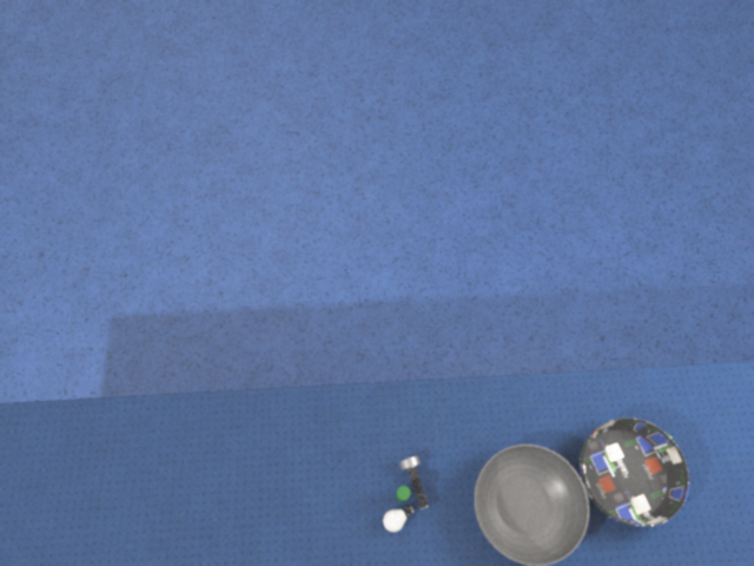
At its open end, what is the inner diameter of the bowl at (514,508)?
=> Roughly 0.155 m
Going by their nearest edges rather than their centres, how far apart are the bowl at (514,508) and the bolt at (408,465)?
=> Roughly 0.064 m
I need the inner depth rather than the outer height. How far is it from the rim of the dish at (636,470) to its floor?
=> Roughly 0.047 m
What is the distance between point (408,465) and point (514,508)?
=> Roughly 0.169 m
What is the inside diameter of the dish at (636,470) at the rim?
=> Roughly 0.146 m
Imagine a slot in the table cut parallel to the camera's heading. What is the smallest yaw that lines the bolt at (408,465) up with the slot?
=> Roughly 18°
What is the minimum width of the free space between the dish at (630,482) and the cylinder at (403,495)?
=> Roughly 0.249 m
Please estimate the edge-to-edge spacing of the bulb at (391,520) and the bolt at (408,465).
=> Roughly 0.009 m
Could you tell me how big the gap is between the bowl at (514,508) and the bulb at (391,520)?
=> Roughly 0.087 m
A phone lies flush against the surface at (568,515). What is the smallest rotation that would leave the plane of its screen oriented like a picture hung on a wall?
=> Roughly 52°
